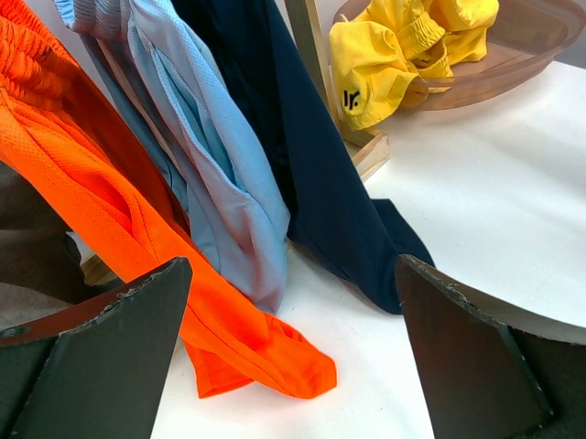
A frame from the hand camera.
- How far is pixel (413, 174) from me, looking through this camera? (Unit: millimeters) Answer in a sentence.
- That's 576 mm.
- Is pixel (312, 161) farther from the camera than pixel (566, 122), or is it the other way around? Answer in a sentence.
- Pixel (566, 122) is farther.
- Looking at this photo, what's the depth of pixel (290, 40)? (Unit: millimeters) Answer in a sentence.
- Pixel (290, 40) sits about 259 mm away.
- Checking: how far is pixel (107, 34) from pixel (566, 122)? (Unit: millimeters) Tell me briefly.
- Around 650 mm, point to point.
- Give me the range from the camera to pixel (538, 251). (Unit: millimeters) Tell me briefly.
- Roughly 448 mm.
- Which of these is closer to the viewer: pixel (107, 34) or pixel (305, 283)? Answer in a sentence.
- The closer one is pixel (107, 34).
- What is the Euclidean distance between pixel (290, 40) and pixel (538, 251)? (Unit: millimeters) Answer in a sentence.
- It comes to 406 mm.
